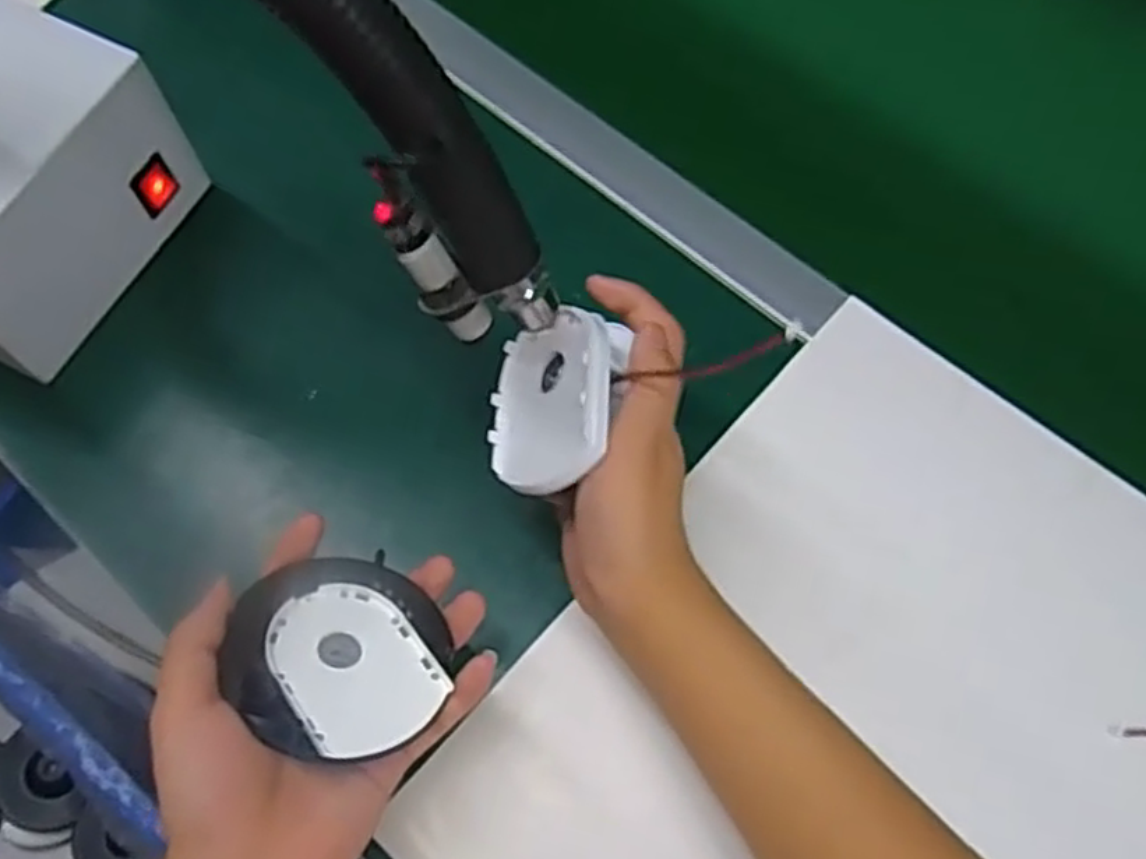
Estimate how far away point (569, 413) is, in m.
0.39
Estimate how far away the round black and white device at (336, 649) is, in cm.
40.4
